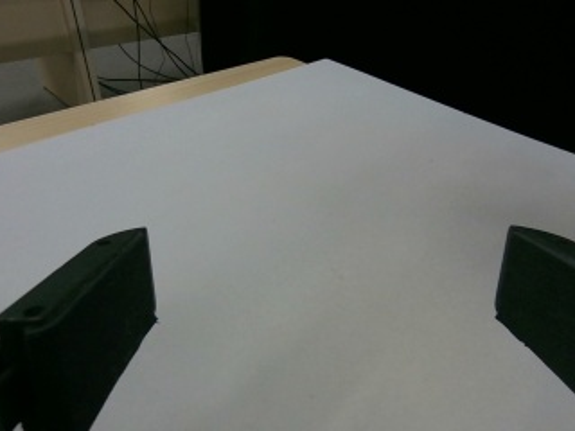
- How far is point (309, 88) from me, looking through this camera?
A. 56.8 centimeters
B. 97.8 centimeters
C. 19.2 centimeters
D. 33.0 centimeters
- A
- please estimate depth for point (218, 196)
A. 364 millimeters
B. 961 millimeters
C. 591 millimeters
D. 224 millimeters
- A
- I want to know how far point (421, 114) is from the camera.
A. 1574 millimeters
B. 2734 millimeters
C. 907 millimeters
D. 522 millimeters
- D
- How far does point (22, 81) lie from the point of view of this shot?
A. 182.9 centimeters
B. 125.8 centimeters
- A
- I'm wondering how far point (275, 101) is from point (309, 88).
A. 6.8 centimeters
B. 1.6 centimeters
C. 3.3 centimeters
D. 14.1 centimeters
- A
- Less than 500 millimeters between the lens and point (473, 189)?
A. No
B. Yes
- B
